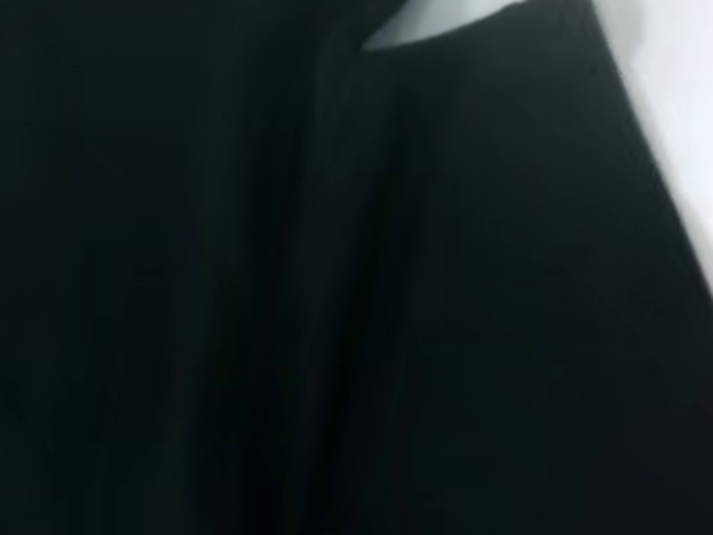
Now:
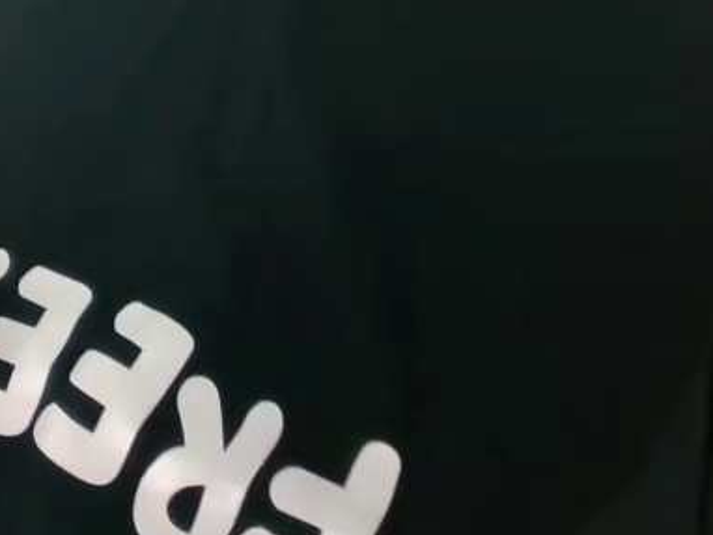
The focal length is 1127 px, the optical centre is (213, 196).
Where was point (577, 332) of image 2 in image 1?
out of view
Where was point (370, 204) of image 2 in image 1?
out of view
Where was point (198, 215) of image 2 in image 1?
out of view
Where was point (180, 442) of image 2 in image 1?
out of view
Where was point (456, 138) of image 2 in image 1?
out of view
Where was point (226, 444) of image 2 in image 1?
out of view
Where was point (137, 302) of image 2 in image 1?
out of view
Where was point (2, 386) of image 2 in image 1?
out of view
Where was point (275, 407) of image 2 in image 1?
out of view
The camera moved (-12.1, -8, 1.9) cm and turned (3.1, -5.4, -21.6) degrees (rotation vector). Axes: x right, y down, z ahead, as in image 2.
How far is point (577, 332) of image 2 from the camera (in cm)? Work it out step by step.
Same point in image 1: out of view, so can't triangulate
Depth ≈ 29.7 cm
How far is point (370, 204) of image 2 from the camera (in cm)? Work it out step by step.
Same point in image 1: out of view, so can't triangulate
Depth ≈ 34.0 cm
